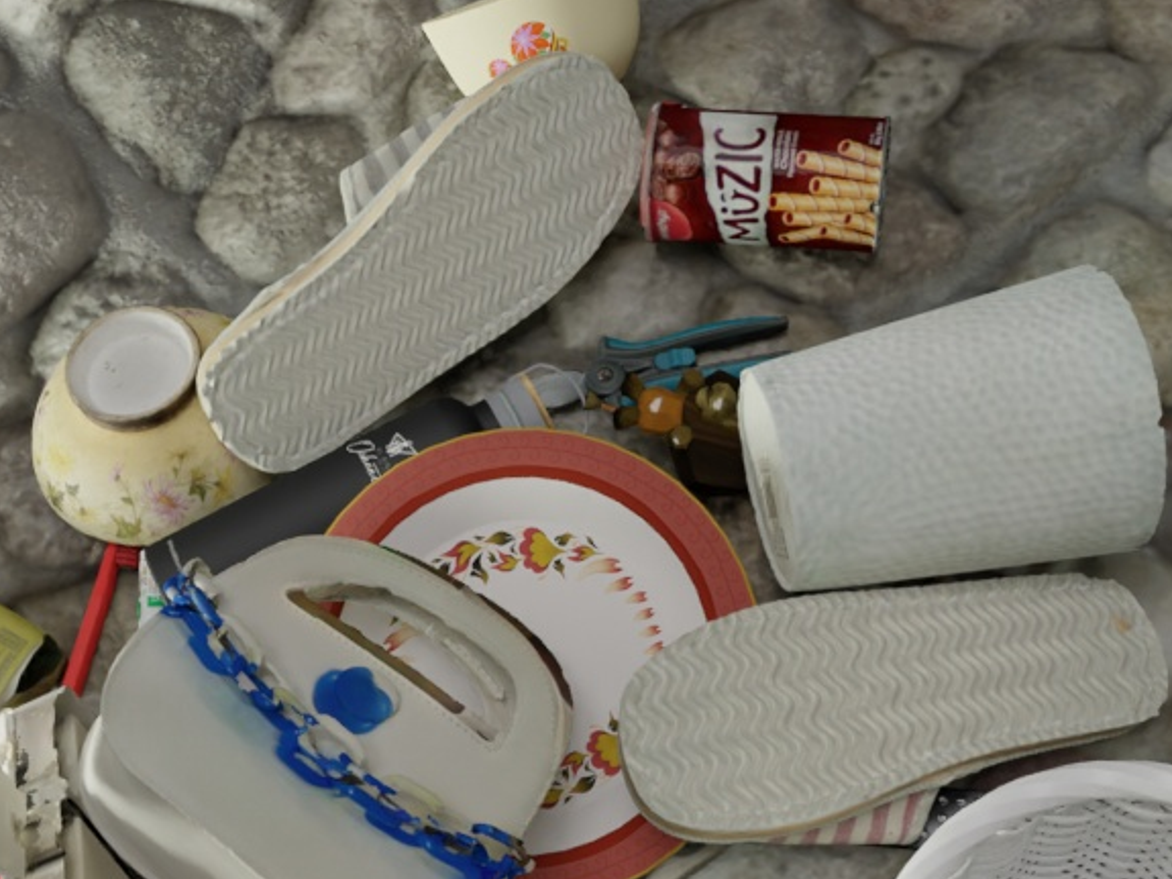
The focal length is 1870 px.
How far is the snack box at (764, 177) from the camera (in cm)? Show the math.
Edges: (641, 169), (884, 188)
Physical size ≈ 12.5 cm
Size in the image = √((884 − 641)² + (188 − 169)²) = 244 px
Distance = focal length × physical size ÷ size in the image = 1870 × 12.5 ÷ 244 = 95.8 cm
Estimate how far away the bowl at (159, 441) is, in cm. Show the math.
Edges: (147, 306), (147, 546)
Physical size ≈ 12.5 cm
Size in the image = 546 − 306 = 240 px
Distance = focal length × physical size ÷ size in the image = 1870 × 12.5 ÷ 240 = 97.4 cm
